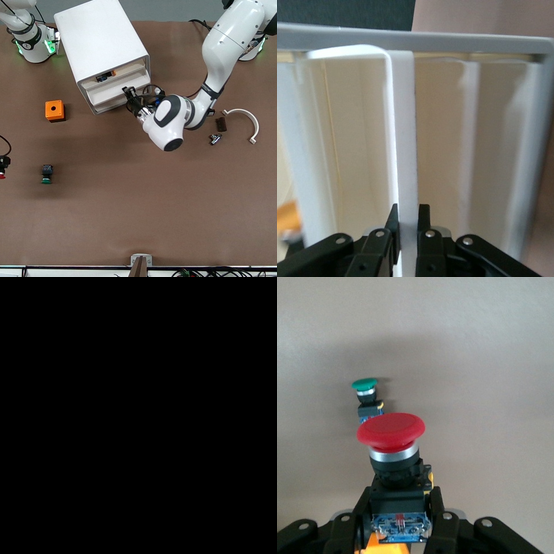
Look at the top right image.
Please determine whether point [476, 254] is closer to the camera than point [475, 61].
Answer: yes
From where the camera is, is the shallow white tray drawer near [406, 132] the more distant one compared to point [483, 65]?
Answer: no
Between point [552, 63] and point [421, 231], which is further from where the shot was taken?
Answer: point [552, 63]
